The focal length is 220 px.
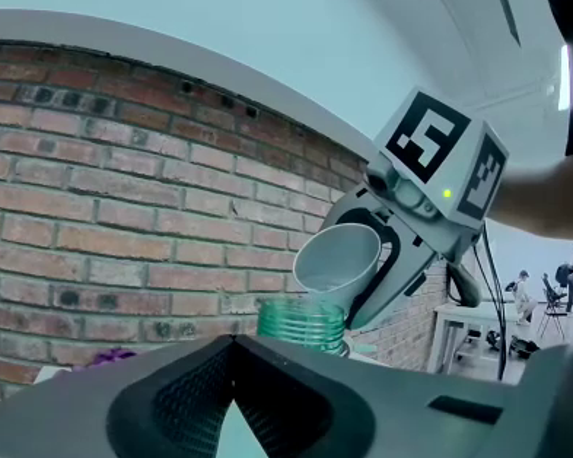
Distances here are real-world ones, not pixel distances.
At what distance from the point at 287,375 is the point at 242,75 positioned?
1.790ft

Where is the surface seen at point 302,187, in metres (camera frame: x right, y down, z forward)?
(0.051, -0.127, 0.681)

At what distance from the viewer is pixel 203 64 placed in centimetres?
39.2

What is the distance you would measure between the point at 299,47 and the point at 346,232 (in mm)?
610

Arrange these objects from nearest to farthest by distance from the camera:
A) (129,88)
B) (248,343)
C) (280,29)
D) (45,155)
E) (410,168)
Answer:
(248,343)
(410,168)
(45,155)
(129,88)
(280,29)

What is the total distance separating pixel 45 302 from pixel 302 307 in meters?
0.460

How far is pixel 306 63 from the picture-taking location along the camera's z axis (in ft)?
1.790

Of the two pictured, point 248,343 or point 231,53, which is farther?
point 231,53

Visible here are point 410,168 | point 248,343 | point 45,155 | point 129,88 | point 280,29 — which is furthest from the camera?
point 280,29

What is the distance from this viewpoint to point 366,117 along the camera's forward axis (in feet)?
2.330

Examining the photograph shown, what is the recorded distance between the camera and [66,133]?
11.06 inches

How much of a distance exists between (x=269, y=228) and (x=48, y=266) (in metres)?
0.510

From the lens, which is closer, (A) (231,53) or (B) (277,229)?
(A) (231,53)

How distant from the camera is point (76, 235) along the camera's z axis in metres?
0.293

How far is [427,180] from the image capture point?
0.145 metres

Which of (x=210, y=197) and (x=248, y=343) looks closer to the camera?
(x=248, y=343)

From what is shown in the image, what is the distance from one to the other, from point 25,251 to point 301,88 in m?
0.707

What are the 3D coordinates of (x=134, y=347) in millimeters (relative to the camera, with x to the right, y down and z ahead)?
(-295, 248, 345)

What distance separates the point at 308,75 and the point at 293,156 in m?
0.237

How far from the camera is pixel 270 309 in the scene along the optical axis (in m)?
0.150

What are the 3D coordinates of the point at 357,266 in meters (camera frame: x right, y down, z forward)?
(0.069, 0.035, 0.214)

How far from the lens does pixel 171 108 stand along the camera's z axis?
17.03 inches

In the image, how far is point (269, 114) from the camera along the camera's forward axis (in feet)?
2.043
